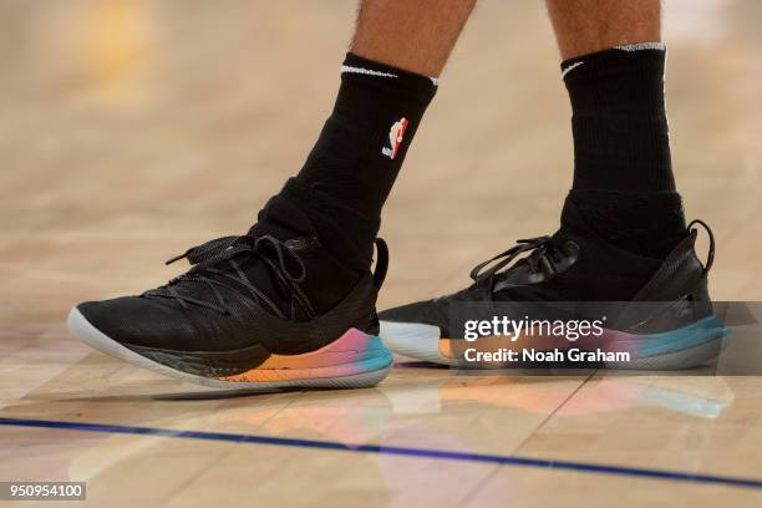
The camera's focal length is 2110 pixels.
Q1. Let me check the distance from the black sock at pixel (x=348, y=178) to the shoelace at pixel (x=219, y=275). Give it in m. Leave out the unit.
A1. 0.14

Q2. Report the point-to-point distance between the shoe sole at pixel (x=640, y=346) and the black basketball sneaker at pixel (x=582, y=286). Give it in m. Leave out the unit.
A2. 0.08

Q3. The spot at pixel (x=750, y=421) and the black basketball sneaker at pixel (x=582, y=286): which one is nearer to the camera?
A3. spot at pixel (x=750, y=421)

